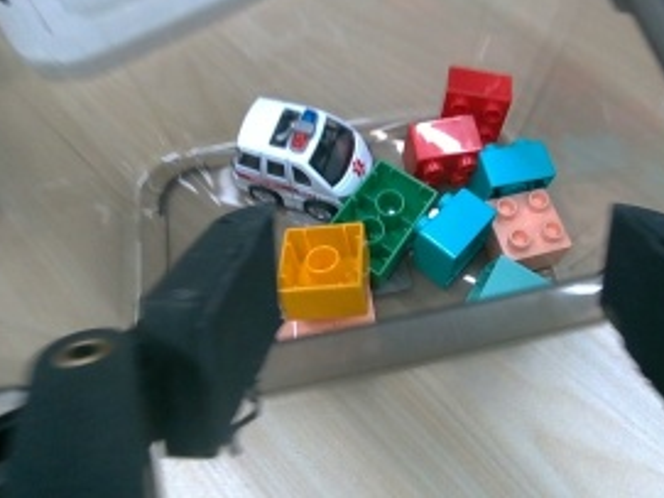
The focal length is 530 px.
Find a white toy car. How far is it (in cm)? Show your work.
Location: (300, 155)
Endpoints: (238, 139), (364, 179)
Span in the image = sqrt((364 - 238)^2 + (179 - 139)^2) = 132 px
True span ≈ 5.9 cm
Depth = focal length * true span / span in the image = 530 * 5.9 / 132 = 23.7 cm
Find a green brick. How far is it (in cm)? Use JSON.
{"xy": [390, 209], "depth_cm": 24.3}
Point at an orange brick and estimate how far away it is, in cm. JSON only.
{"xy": [324, 268], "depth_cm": 20.6}
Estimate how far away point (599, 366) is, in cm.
23.7
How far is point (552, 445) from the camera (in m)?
0.222
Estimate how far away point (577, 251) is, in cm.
24.3
